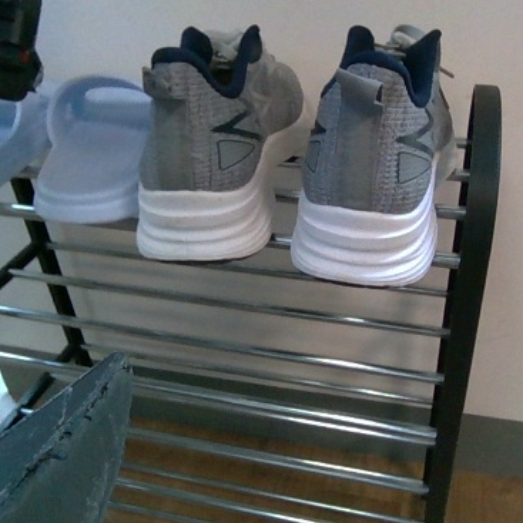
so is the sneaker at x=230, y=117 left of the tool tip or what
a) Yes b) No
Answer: a
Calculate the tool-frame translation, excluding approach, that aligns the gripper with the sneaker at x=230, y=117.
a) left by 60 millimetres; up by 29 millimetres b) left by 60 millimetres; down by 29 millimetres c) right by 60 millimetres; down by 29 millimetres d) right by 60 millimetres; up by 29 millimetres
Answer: b
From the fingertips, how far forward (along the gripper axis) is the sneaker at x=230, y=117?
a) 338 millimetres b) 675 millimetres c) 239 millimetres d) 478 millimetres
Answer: c
